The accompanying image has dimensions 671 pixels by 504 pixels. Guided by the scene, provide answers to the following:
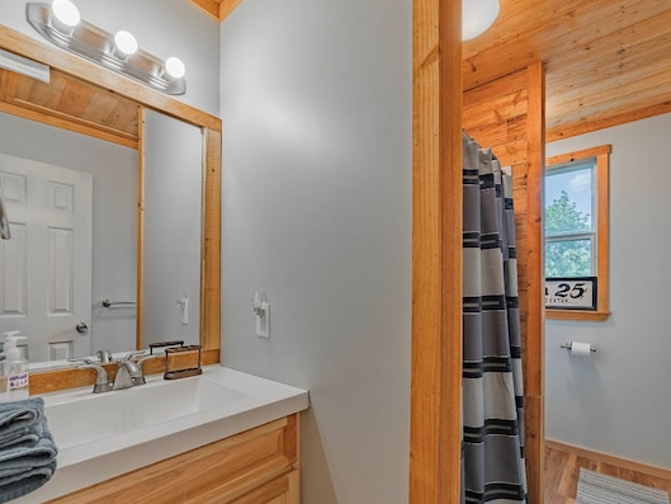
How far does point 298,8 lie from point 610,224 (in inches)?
102

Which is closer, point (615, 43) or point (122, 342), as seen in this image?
point (122, 342)

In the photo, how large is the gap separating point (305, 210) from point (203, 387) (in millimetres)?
811

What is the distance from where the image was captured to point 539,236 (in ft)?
6.57

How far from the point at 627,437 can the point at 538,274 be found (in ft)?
5.21

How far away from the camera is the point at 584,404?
2.75 meters

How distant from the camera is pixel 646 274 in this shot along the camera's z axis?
2.55m

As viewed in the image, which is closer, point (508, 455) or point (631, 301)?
point (508, 455)

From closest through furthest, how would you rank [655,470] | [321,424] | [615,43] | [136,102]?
1. [321,424]
2. [136,102]
3. [615,43]
4. [655,470]

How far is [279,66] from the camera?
1.45m

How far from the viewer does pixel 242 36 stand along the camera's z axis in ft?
5.31

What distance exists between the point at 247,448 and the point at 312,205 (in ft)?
2.62

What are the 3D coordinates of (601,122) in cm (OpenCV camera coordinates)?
(196, -95, 278)

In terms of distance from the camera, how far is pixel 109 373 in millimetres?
1332

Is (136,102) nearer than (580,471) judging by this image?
Yes

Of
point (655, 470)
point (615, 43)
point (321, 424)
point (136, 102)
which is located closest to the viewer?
point (321, 424)

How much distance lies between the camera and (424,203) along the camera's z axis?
998 mm

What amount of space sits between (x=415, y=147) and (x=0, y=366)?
4.56 ft

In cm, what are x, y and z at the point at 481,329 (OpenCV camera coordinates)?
(58, 31, 148)

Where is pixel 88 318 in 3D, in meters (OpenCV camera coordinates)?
(-0.92, 0.25, 1.36)

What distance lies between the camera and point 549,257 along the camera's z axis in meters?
3.03

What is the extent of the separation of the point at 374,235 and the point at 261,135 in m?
0.72

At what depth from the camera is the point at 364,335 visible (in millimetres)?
1126
